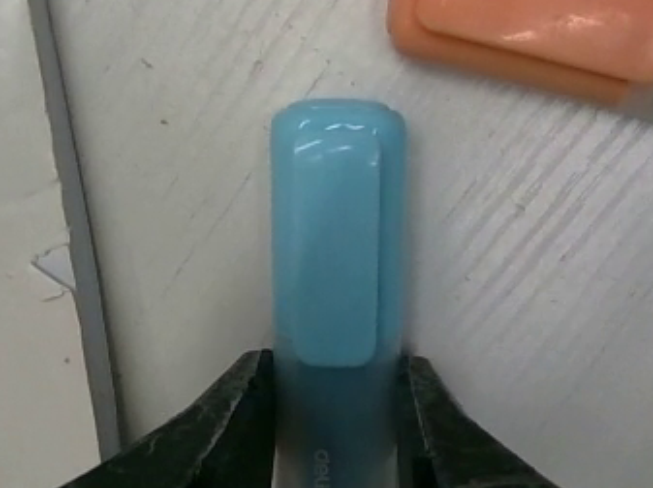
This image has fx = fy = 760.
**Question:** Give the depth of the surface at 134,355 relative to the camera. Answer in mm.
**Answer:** 151

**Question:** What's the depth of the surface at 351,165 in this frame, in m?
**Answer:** 0.127

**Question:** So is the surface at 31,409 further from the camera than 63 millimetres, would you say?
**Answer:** yes

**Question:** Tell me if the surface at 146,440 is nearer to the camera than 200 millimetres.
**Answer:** yes

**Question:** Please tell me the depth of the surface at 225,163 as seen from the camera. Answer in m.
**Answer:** 0.142

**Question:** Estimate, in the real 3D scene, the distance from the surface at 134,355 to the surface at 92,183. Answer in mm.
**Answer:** 34

